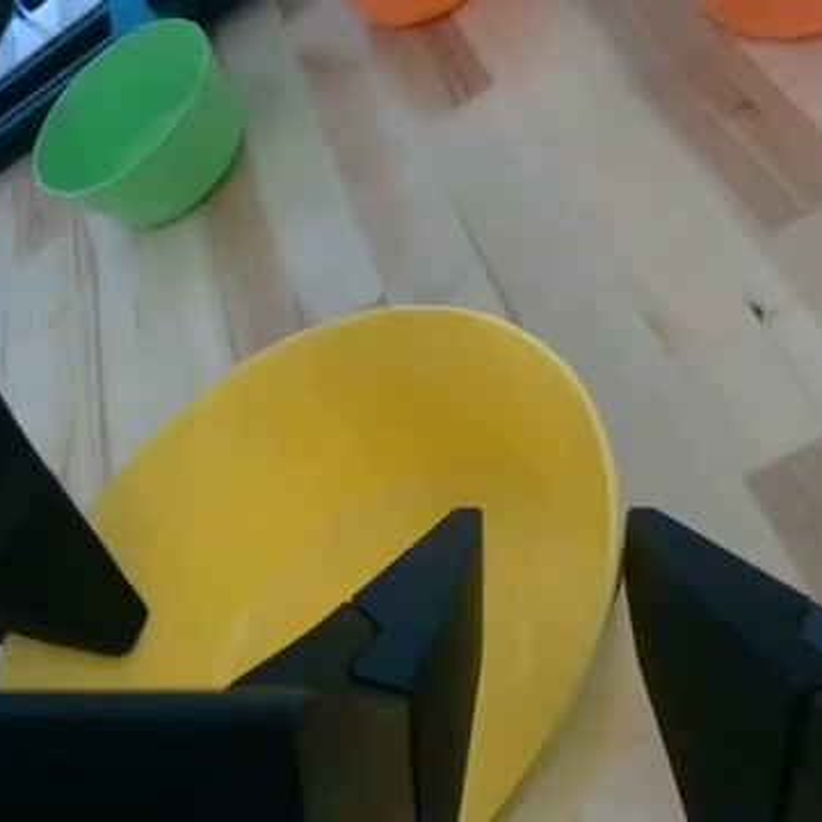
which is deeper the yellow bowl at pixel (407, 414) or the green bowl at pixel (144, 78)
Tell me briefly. Looks like the green bowl.
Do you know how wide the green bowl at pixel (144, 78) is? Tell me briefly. About 10.2 cm across.
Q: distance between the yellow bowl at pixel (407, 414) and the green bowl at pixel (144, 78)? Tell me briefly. I'd say 38.5 cm.
